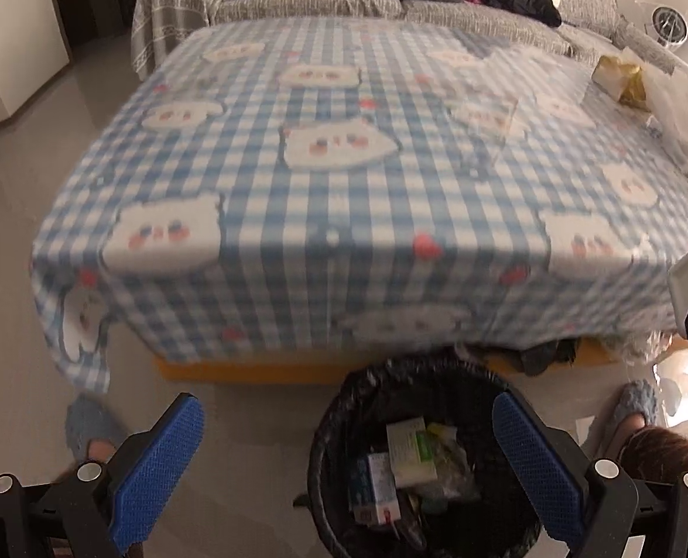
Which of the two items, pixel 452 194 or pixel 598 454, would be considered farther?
pixel 598 454

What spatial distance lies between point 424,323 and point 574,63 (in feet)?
2.416

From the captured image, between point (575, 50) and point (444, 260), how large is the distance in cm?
137.2

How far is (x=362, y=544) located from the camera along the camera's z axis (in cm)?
33.8

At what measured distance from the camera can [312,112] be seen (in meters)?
0.332

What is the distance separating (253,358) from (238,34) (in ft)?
1.783

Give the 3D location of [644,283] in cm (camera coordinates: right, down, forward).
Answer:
(30.3, -0.1, 27.0)

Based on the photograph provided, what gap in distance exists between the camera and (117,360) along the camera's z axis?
0.641 m

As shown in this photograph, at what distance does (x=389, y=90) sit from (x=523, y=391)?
596mm

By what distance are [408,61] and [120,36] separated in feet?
11.372

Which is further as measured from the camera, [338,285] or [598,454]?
[598,454]

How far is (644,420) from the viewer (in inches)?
19.88

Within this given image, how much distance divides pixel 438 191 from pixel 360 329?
5.43 inches

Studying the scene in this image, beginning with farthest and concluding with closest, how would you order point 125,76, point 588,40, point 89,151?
point 125,76 > point 588,40 > point 89,151

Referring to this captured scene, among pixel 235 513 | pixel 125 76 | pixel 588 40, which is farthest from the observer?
pixel 125 76

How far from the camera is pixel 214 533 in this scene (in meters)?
0.478

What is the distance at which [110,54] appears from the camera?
1987 millimetres

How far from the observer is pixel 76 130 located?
1.312 metres

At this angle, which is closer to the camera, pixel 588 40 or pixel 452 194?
pixel 452 194

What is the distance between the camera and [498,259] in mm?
244

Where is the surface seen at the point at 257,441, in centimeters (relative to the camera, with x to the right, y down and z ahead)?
(-15.5, 28.7, 58.1)

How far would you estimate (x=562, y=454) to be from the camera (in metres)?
0.069

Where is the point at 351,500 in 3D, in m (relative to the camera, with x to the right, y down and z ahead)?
(0.010, 0.329, 0.463)
